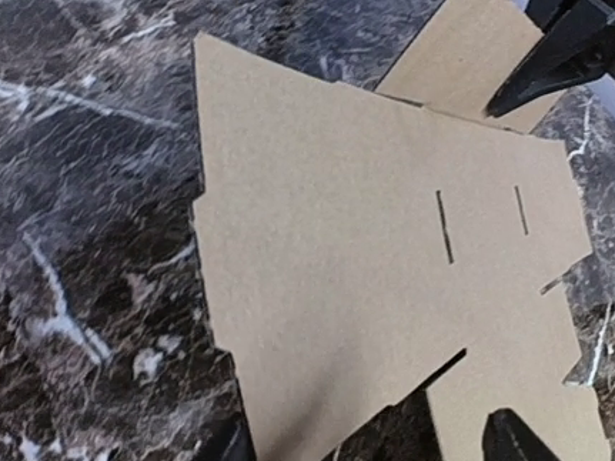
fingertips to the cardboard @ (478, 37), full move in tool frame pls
4.2 centimetres to the right / 6.1 centimetres up / 13.5 centimetres forward
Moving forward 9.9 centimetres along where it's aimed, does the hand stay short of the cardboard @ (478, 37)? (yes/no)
Yes
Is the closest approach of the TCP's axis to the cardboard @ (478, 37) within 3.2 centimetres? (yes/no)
No
